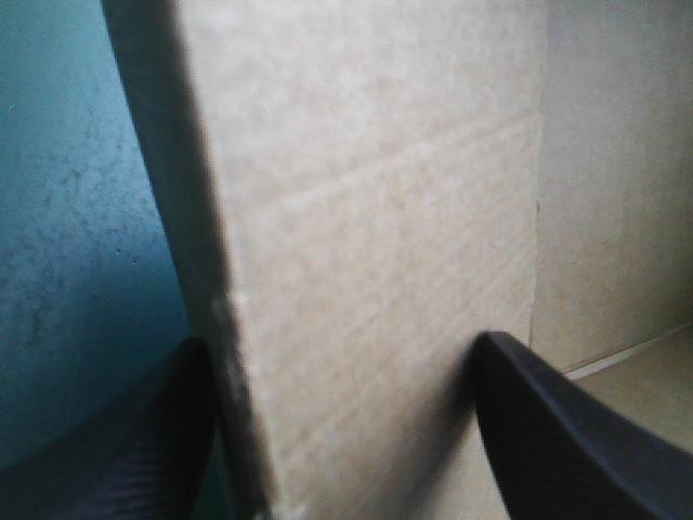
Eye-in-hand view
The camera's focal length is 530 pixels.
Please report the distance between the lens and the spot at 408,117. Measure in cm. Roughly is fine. 9 cm
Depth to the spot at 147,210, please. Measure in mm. 310 mm
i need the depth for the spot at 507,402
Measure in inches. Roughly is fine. 4 in
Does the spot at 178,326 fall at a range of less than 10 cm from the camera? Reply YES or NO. NO
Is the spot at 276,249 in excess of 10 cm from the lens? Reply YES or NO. NO
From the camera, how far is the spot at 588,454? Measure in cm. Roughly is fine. 7 cm
